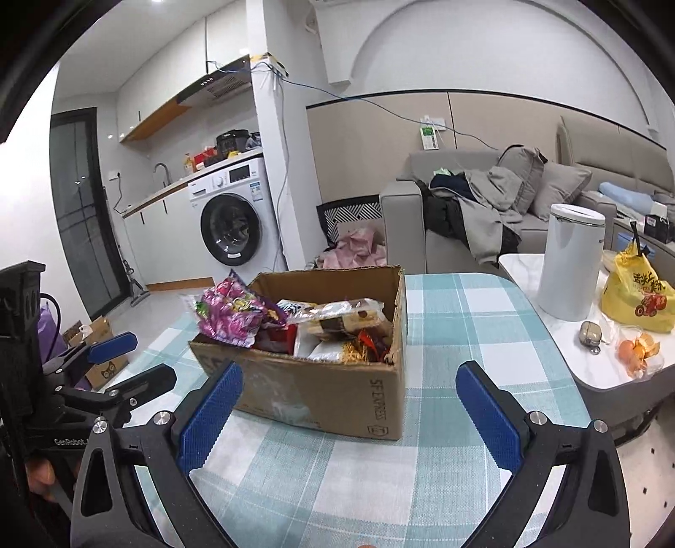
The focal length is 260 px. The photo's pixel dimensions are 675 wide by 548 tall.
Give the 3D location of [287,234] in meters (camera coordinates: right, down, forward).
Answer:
(-0.434, -0.396, 1.734)

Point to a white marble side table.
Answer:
[599, 380]

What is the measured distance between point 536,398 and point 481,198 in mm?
1409

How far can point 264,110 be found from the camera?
122.8 centimetres

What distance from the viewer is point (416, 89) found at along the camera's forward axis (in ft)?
5.080

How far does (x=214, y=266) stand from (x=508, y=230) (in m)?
2.139

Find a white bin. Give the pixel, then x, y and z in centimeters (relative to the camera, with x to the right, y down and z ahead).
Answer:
(570,261), at (50.2, -6.6, 42.7)

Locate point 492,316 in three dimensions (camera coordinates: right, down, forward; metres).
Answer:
(0.238, 0.043, 0.384)

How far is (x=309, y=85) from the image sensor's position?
5.223 ft

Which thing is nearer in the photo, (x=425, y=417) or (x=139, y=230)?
(x=425, y=417)

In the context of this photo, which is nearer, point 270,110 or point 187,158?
point 270,110

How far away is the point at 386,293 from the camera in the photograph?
337mm

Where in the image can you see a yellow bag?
(637, 295)

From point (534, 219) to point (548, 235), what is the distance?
1217 millimetres

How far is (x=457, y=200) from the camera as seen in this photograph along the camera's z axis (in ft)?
4.161

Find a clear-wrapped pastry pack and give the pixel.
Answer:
[346, 314]

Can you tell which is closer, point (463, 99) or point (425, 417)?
point (425, 417)

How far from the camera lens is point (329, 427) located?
0.236 metres

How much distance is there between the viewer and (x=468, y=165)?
1700 mm

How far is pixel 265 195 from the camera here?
61.83 inches

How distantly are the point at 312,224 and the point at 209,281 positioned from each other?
109.2 cm
